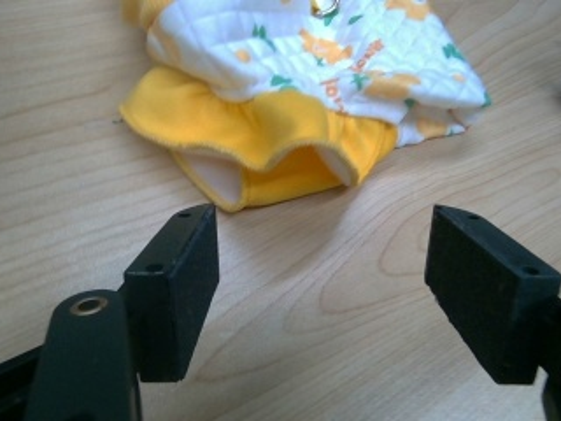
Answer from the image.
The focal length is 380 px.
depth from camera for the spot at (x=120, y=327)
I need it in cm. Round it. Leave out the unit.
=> 6
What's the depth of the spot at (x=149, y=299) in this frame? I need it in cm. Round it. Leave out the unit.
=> 7
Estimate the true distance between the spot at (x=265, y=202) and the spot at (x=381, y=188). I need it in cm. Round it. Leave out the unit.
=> 5
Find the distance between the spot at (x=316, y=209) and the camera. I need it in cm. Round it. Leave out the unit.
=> 15
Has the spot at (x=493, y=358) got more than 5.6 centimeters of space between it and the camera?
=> Yes
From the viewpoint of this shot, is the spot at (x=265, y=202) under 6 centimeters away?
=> No
